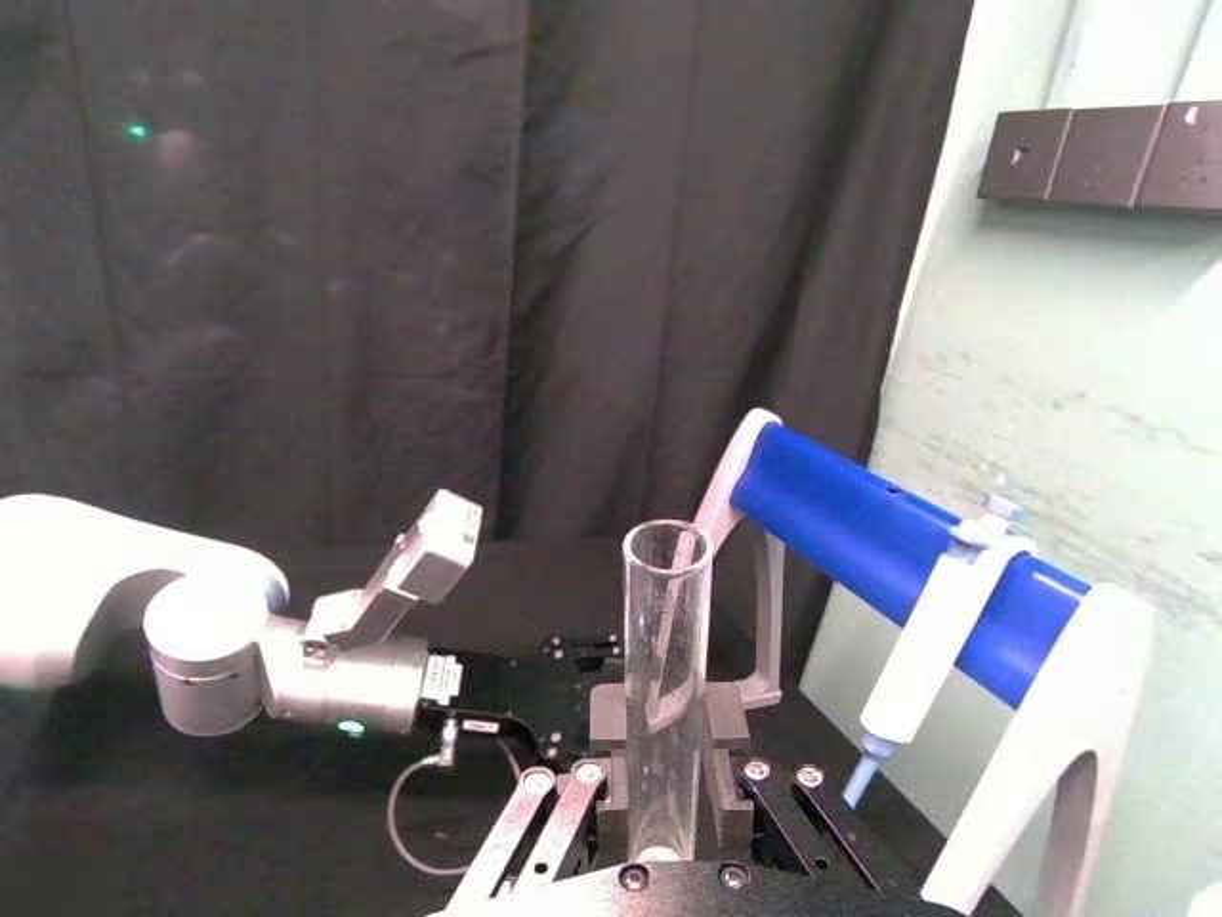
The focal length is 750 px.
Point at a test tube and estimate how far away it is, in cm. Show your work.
Location: (669, 554)
Endpoints: (625, 690), (703, 690)
Span in the image = 703 − 625 = 78 px
Real span ≈ 1.4 cm
Distance = focal length × real span ÷ span in the image = 750 × 1.4 ÷ 78 = 13.5 cm
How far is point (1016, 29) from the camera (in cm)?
80.1
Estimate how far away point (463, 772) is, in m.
0.549
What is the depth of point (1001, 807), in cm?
34.9
